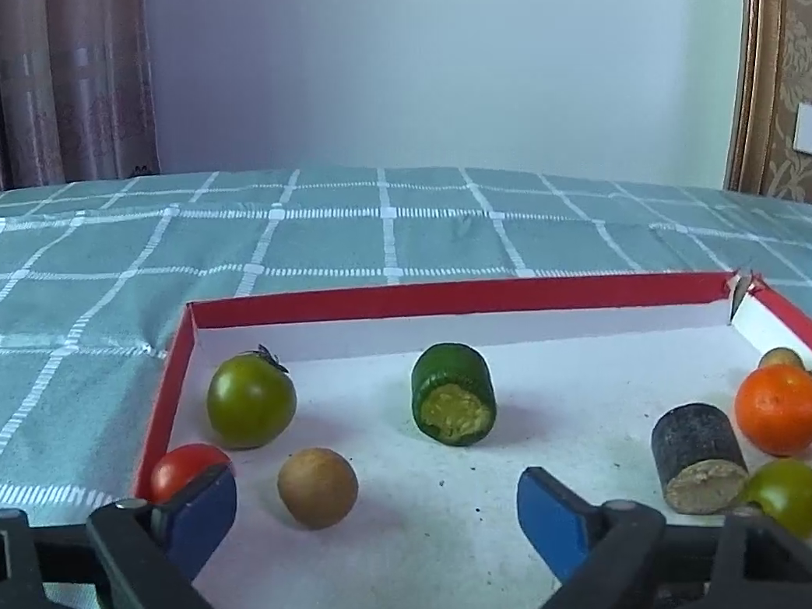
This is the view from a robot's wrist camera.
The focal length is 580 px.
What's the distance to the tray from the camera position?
about 0.282 m
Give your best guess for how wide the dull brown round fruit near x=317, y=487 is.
about 0.025 m
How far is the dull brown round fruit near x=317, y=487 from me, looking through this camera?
about 0.178 m
